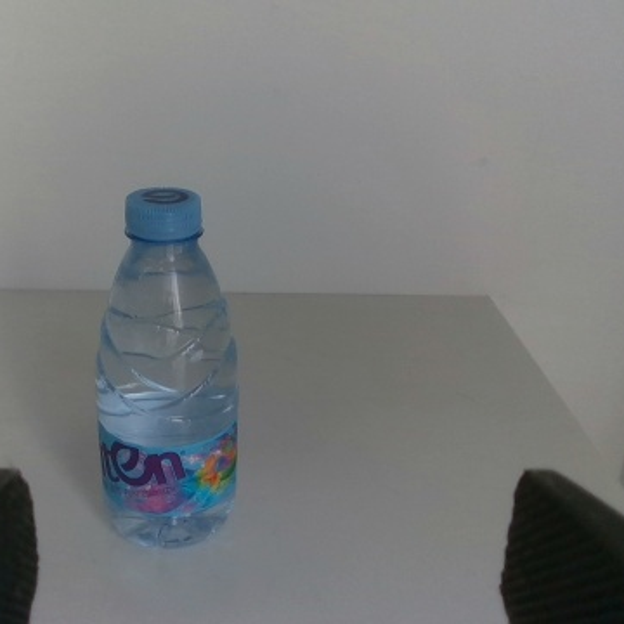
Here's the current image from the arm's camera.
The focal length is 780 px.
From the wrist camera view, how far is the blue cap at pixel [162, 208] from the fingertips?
Around 216 mm to the blue cap at pixel [162, 208].
